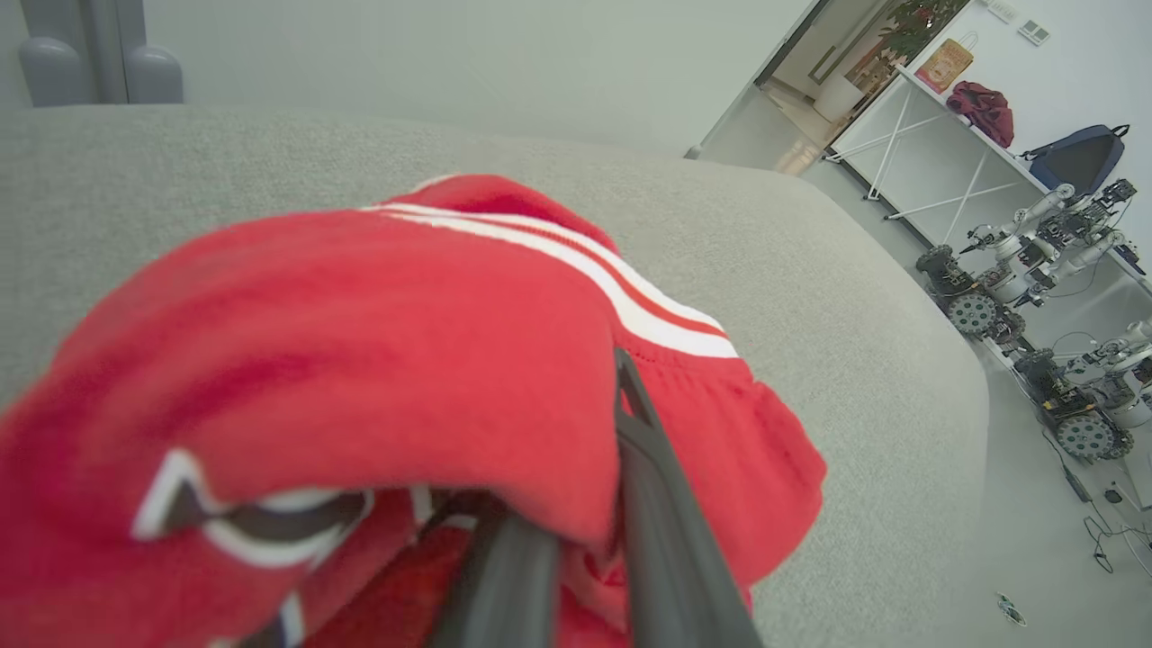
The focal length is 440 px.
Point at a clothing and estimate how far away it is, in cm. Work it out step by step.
Location: (977, 102)
Edge pixels: (956, 86), (1014, 129)
Span in pixels = √((1014 − 956)² + (129 − 86)²) = 72 px
True span ≈ 45.7 cm
Distance = focal length × true span ÷ span in pixels = 440 × 45.7 ÷ 72 = 279.3 cm
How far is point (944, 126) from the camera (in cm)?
283.5
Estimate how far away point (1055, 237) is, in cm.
218.7
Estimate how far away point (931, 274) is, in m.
2.618
